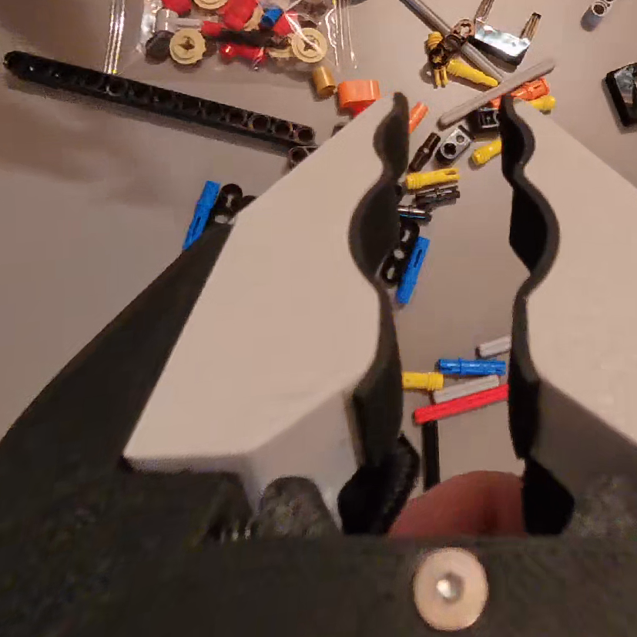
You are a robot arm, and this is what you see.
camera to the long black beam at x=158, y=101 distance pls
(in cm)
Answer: 21.9
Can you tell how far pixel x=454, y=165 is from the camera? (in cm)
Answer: 22.4
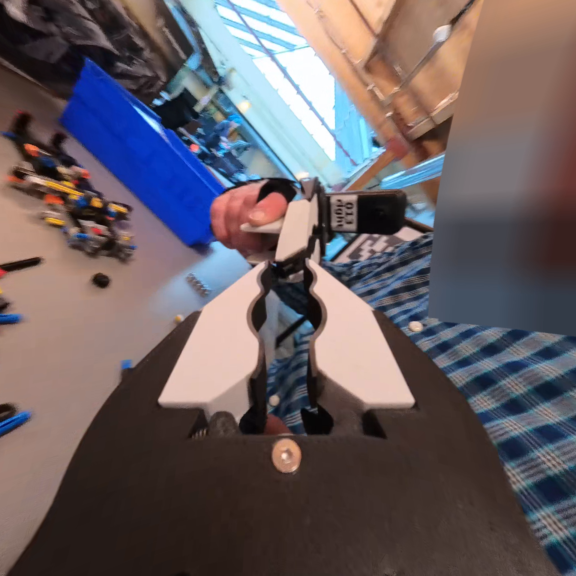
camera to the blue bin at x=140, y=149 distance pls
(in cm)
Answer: 37.8
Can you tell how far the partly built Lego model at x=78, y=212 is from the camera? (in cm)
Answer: 24.0
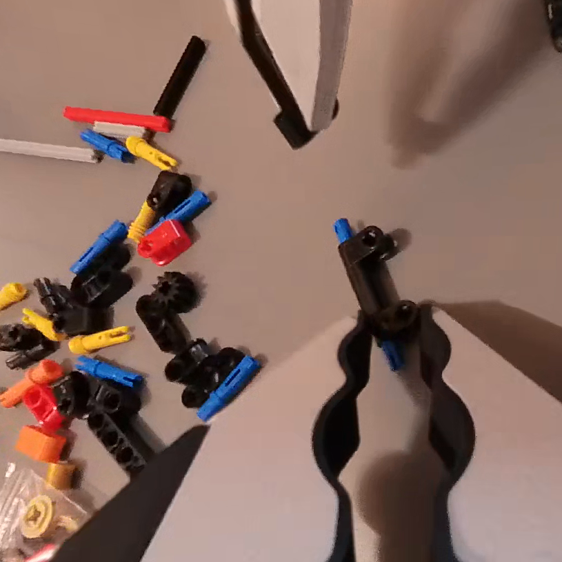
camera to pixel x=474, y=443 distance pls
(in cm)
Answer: 8.2
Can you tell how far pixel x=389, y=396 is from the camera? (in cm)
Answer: 14.8
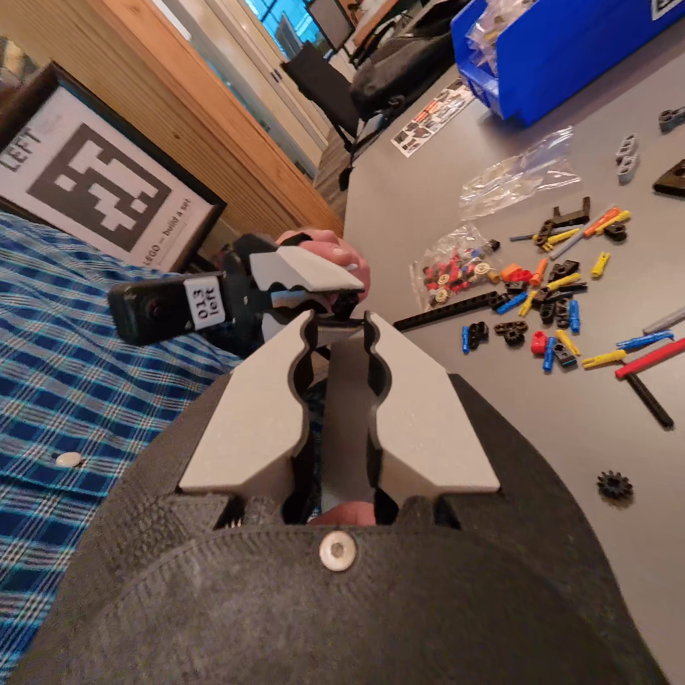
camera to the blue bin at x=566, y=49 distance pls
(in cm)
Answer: 29.8
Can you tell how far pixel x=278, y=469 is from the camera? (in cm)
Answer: 6.7
